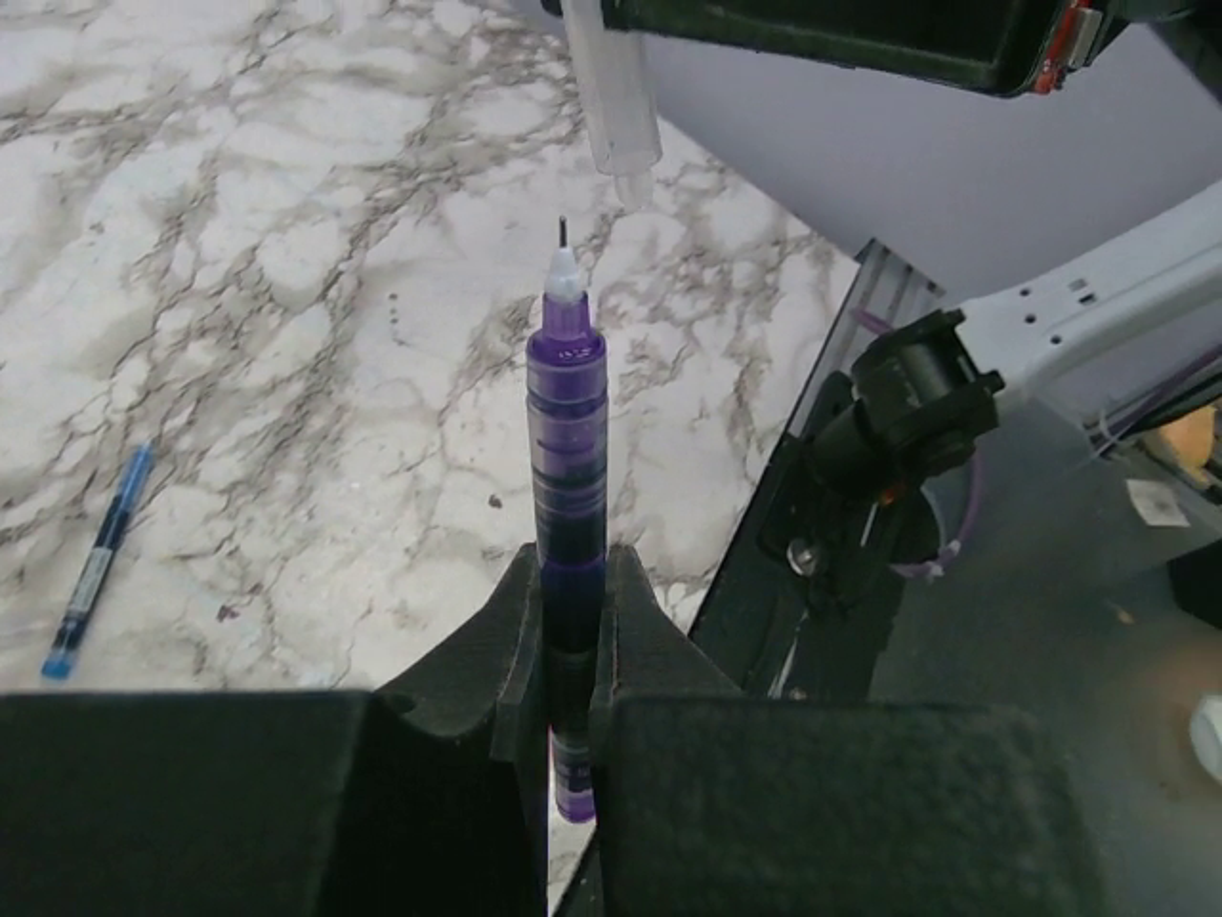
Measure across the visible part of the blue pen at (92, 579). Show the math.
Actual size ~ 11.6 cm
Edge pixels: (53, 676), (148, 445)
Size in the image = sqrt((148 - 53)**2 + (676 - 445)**2) = 250 px
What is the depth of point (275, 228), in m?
0.476
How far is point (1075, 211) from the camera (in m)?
0.654
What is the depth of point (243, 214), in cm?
47.0
